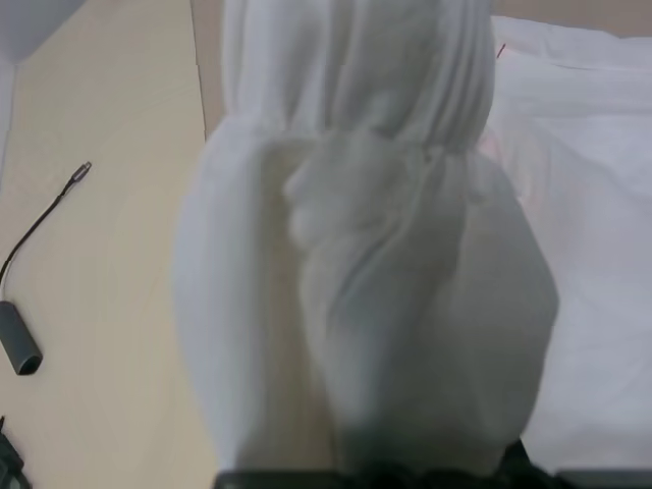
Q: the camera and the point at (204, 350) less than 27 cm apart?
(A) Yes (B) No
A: (A) Yes
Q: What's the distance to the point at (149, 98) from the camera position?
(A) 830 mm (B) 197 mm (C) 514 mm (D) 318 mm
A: (C) 514 mm
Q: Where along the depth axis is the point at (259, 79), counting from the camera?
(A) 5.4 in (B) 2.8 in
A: (A) 5.4 in
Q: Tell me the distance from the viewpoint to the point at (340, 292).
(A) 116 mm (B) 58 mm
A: (A) 116 mm
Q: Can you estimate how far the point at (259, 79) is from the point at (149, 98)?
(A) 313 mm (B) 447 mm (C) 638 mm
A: (B) 447 mm
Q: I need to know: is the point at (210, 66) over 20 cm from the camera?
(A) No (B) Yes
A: (B) Yes
